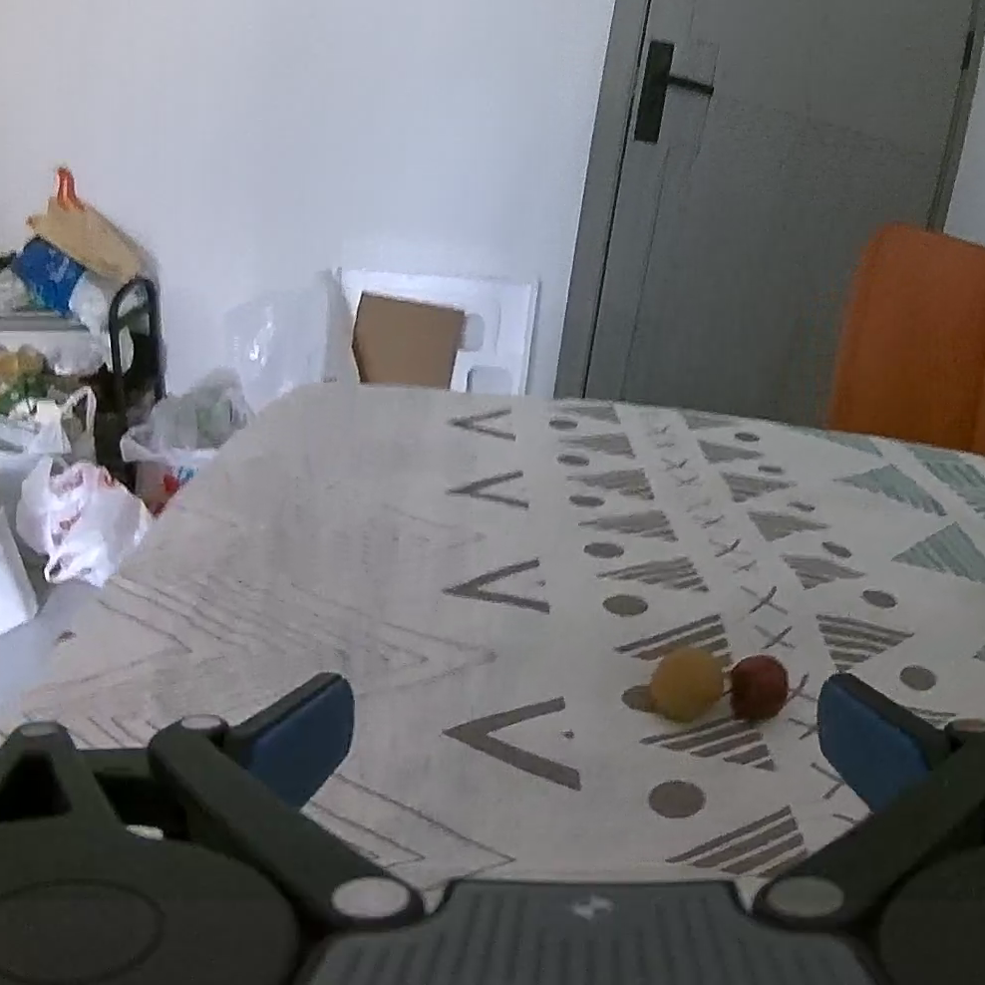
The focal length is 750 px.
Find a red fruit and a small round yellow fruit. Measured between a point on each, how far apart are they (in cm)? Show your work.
Red fruit: at (760, 687), depth ≈ 26.6 cm
Small round yellow fruit: at (688, 678), depth ≈ 26.4 cm
Difference across the image ≈ 2.8 cm
Depth difference = 26.6 - 26.4 = 0.2 cm
Straight-line distance = √(difference across the image² + depth difference²) = √(2.8² + 0.2²) = 2.8 cm
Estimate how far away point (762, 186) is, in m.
1.588
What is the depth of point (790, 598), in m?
0.331
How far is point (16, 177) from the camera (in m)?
1.339
